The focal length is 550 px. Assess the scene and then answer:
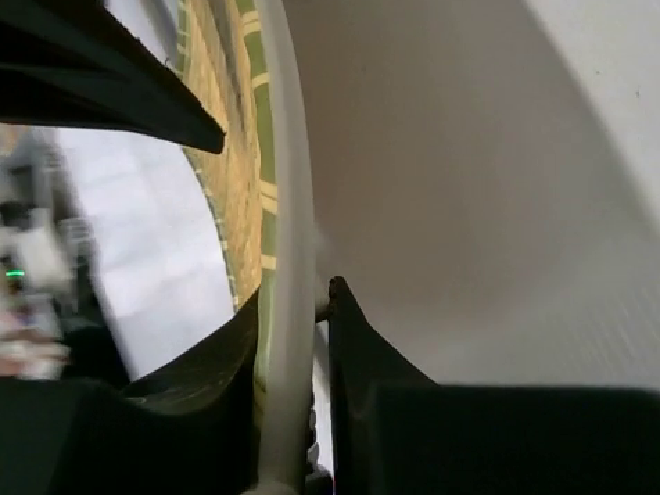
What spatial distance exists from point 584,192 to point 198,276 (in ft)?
1.103

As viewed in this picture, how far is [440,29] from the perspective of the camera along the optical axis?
0.165m

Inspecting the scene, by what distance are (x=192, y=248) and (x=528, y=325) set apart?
0.302m

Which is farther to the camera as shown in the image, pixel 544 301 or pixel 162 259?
pixel 162 259

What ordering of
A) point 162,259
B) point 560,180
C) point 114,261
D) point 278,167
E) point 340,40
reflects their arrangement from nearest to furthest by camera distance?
point 278,167, point 560,180, point 340,40, point 162,259, point 114,261

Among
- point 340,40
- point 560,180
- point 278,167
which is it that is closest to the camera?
point 278,167

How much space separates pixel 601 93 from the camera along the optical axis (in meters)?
0.132

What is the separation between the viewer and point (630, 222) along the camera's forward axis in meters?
0.137

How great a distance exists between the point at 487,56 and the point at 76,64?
4.69 inches

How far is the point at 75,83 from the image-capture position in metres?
0.160

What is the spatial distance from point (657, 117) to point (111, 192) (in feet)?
1.886

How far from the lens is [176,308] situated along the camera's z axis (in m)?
0.519

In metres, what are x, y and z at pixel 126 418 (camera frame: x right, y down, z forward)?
(-0.015, 0.013, 0.042)

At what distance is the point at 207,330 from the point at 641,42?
1.300 ft

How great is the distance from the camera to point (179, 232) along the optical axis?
0.438 meters

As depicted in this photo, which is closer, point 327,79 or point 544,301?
point 544,301

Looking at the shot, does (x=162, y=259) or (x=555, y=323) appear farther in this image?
(x=162, y=259)

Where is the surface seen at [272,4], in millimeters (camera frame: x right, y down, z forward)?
(-12, -51, 110)

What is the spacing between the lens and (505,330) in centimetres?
18.5

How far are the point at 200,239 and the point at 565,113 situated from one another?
11.97 inches

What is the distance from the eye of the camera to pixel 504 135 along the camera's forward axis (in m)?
0.159

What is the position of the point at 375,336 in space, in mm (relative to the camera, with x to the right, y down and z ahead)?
(8, 16, 101)

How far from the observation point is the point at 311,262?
0.094 m
